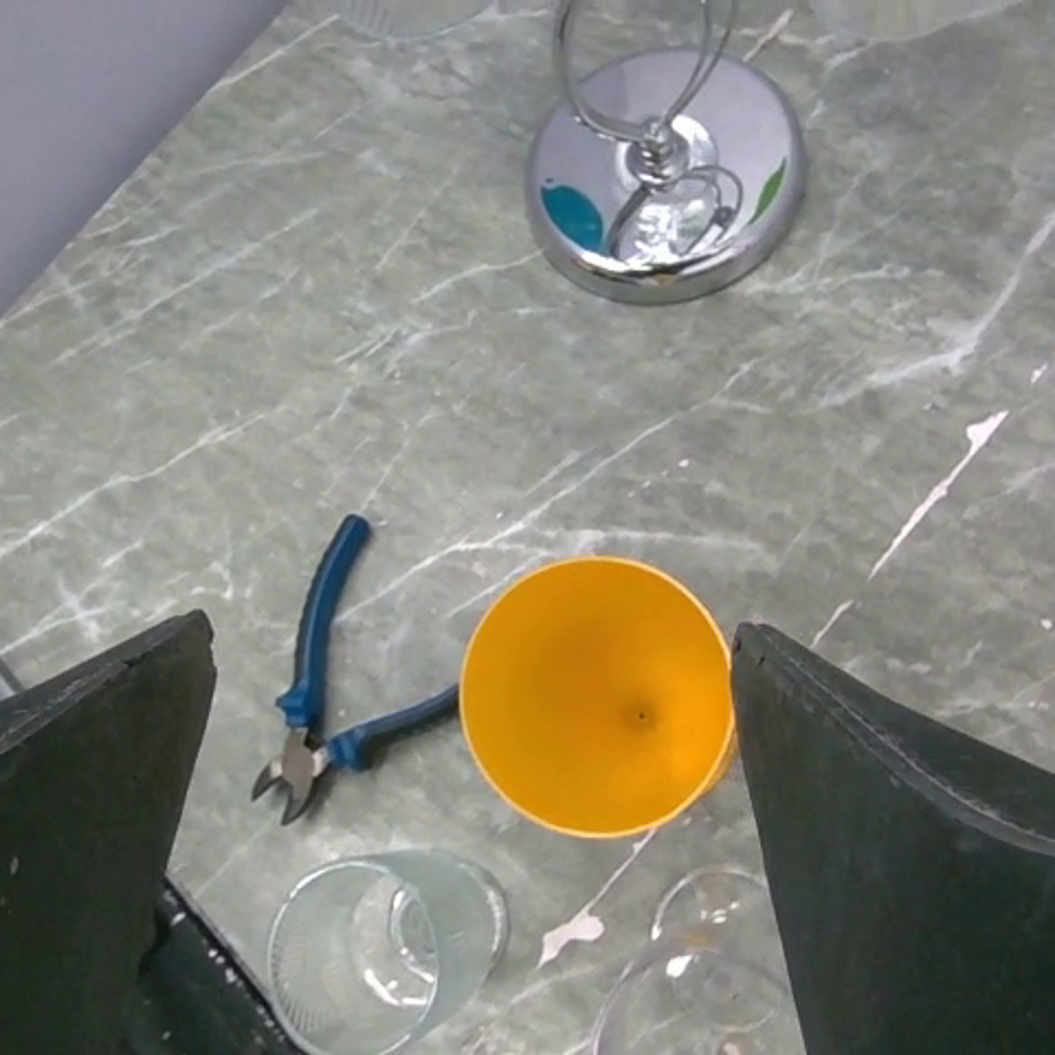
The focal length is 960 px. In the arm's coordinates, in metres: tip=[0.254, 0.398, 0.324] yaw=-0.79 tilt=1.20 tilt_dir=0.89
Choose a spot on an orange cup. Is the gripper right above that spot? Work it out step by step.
Orange cup: at (598, 726)
Spot straight below the gripper: (660, 758)
Error right in the image: about -0.023 m
Error up in the image: about 0.013 m
Image right, in the arm's axes = (cos(yaw), sin(yaw)) = (cos(-0.79), sin(-0.79)) = (0.704, -0.710)
Image up, in the arm's axes = (-sin(yaw), cos(yaw)) = (0.710, 0.704)
Move = error right * image right + error up * image up = -0.023 * (0.704, -0.710) + 0.013 * (0.710, 0.704) = (-0.007, 0.025) m
Goal = tip + move = (0.254, 0.398) + (-0.007, 0.025) = (0.247, 0.423) m
Distance to move = sqrt((-0.007)^2 + 0.025^2) = 0.026 m
Lined up (within 0.02 m)? 0.026 >= 0.02, so no
